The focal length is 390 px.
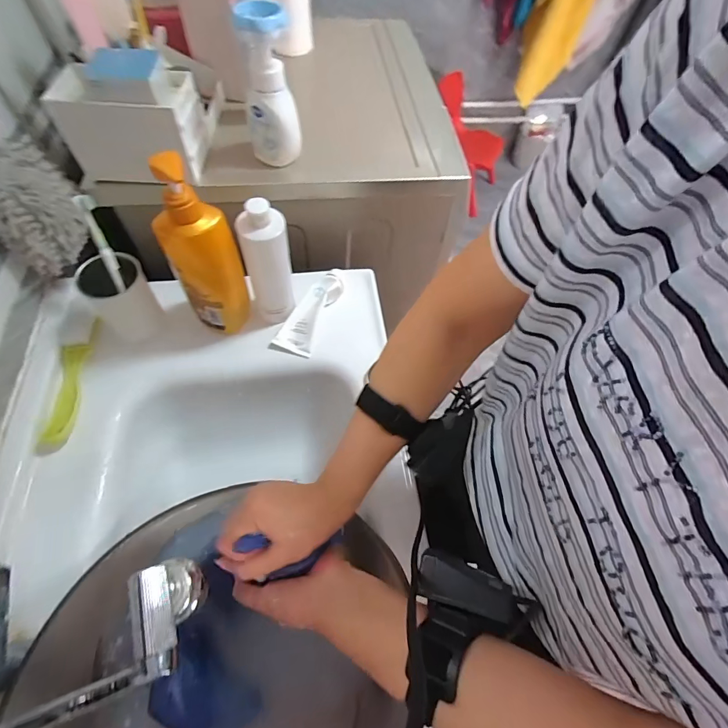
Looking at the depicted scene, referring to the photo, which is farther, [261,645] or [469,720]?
[261,645]

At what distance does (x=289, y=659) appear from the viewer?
1.527ft

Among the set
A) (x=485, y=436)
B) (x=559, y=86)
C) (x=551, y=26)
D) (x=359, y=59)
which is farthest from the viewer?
(x=559, y=86)

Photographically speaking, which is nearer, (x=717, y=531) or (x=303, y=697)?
(x=717, y=531)

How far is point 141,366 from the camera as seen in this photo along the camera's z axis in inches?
21.83

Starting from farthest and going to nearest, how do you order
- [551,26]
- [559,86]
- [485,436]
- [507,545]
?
[559,86]
[551,26]
[485,436]
[507,545]

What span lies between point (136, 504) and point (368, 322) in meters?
0.441

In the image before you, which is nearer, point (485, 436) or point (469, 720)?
point (469, 720)

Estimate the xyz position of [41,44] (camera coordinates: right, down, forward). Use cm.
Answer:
(-51.7, -51.2, 61.1)

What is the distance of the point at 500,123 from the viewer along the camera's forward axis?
6.833ft

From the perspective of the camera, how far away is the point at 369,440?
36.3 centimetres

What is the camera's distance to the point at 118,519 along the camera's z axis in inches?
20.26

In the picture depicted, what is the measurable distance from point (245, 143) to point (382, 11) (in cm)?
143.7

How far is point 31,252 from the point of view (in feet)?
1.635

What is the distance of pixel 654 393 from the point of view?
181 millimetres

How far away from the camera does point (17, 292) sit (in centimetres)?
52.4

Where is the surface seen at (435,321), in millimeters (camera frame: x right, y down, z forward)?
(60, -36, 334)

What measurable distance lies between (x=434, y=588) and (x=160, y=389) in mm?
450

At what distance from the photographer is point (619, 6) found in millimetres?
1631

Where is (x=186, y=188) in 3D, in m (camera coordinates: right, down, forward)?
(-0.190, -0.188, 0.412)

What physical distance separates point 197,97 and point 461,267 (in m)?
0.499

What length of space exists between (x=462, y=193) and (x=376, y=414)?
48.2 centimetres

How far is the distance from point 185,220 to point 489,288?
34.0 centimetres
